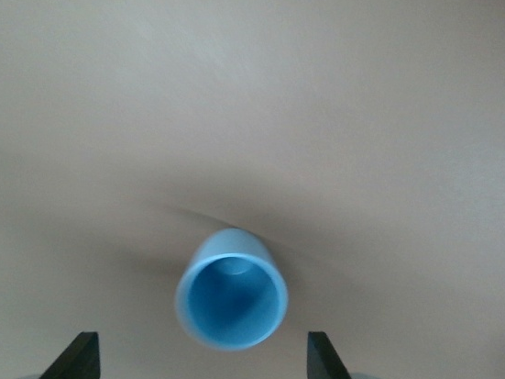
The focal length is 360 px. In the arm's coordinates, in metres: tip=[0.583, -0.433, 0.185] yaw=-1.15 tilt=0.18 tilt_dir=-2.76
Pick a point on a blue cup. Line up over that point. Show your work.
Blue cup: pixel (232, 289)
Where the gripper would land: (216, 218)
Error right in the picture ≈ 0.014 m
Error up in the picture ≈ -0.054 m
Picture right, in the arm's axes = (cos(yaw), sin(yaw)) = (cos(-1.15), sin(-1.15)) = (0.408, -0.913)
Picture up, in the arm's axes = (-sin(yaw), cos(yaw)) = (0.913, 0.408)
Move = error right · picture right + error up · picture up = 0.014 · (0.408, -0.913) + (-0.054) · (0.913, 0.408) = (-0.044, -0.035) m
Goal = tip + move = (0.583, -0.433) + (-0.044, -0.035) = (0.539, -0.468) m
Length of the move = √((-0.044)² + (-0.035)²) = 0.056 m
Lined up before the move (within 0.02 m)? 0.056 ≥ 0.02, so no
